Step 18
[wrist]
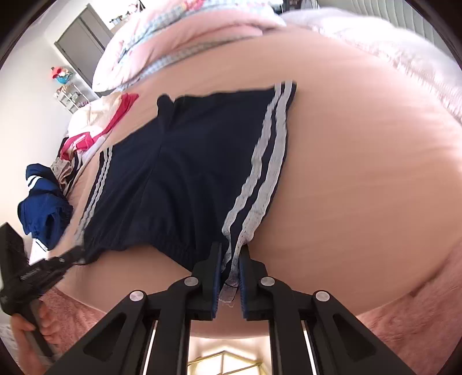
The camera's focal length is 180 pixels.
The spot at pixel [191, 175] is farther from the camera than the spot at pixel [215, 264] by 9 centimetres.
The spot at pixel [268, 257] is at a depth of 13 centimetres.
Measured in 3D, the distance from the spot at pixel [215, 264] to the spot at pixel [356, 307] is 11 centimetres.
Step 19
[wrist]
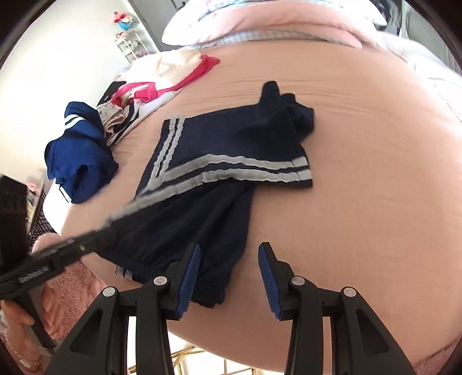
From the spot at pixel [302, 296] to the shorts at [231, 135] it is 21 centimetres.
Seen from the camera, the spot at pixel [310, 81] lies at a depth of 27 centimetres.
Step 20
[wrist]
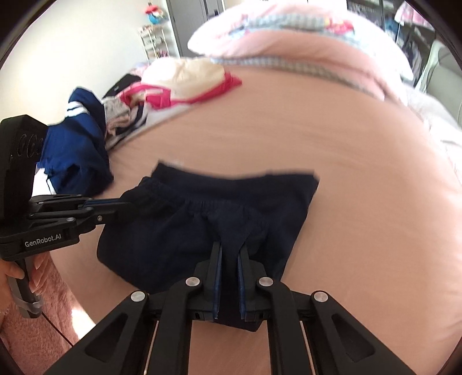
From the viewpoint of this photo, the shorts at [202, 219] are 13 centimetres away.
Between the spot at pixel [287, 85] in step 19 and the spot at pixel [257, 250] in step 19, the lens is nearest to the spot at pixel [257, 250] in step 19.
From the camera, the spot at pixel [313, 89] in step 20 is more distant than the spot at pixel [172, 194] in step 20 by 25 centimetres.
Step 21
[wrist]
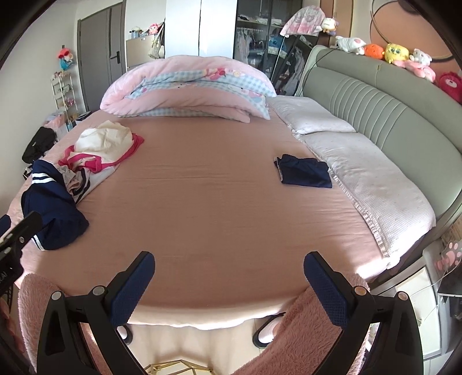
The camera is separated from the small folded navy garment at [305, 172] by 54 centimetres.
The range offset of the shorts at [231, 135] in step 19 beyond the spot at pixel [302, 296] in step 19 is 16 centimetres.
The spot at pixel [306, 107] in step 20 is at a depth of 33 centimetres.
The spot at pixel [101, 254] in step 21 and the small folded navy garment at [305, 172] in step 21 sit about 62 centimetres from each other.
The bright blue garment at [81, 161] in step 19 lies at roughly 27 centimetres from the camera.
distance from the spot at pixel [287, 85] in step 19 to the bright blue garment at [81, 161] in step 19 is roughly 44 centimetres
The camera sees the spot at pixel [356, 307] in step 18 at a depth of 9 centimetres.
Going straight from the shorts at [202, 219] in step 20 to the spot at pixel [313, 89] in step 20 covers 50 centimetres.
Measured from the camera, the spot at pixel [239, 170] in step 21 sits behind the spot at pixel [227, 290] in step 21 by 25 centimetres.
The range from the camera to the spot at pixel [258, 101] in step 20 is 36 centimetres.
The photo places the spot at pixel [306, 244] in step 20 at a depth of 16 centimetres.
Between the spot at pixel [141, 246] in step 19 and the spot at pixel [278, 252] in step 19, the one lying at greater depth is the spot at pixel [141, 246] in step 19.
